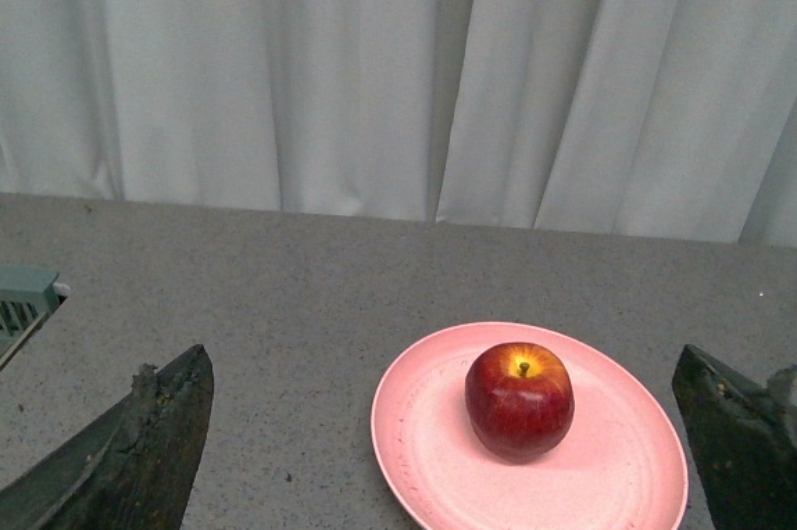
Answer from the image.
With the camera unmoved, the horizontal direction the plate @ (579, 516) must move in to be centred is left.
the on-screen vertical direction for getting the plate @ (579, 516) to the apple is up
